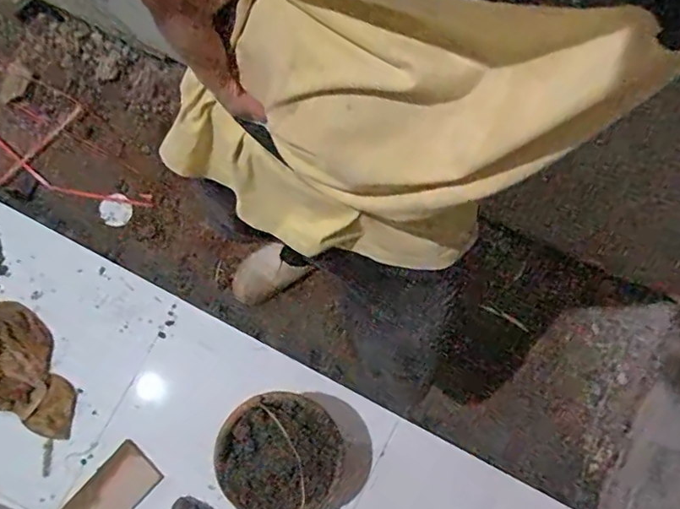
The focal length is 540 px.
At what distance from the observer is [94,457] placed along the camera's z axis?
1.15m

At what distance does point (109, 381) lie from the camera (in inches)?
47.51

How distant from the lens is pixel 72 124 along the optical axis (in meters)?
1.38

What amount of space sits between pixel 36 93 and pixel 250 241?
2.145 ft

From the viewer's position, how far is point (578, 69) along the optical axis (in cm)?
32.4

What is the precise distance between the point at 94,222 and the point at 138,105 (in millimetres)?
309

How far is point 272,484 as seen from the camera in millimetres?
1027

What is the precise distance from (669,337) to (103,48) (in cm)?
151.8

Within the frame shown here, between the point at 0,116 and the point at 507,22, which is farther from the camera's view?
the point at 0,116

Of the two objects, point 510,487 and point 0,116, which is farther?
point 0,116

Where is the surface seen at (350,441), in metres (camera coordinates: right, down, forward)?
(0.023, 0.439, 1.242)

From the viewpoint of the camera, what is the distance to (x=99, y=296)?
4.085ft

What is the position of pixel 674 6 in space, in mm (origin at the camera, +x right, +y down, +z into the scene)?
(146, -108, 265)

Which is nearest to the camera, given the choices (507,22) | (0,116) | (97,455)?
(507,22)

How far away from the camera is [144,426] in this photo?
1.20 meters

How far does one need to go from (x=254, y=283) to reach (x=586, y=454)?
0.85 m

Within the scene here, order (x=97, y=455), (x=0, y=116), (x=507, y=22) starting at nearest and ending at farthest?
1. (x=507, y=22)
2. (x=97, y=455)
3. (x=0, y=116)

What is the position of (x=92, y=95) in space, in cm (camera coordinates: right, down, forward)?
(-64.4, -40.6, 140.1)

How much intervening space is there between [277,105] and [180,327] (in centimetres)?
90.5

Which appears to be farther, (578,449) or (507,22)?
(578,449)

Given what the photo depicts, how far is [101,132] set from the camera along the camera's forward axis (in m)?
1.39

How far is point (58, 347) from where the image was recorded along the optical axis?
1.21m

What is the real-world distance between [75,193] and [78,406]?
1.746 ft
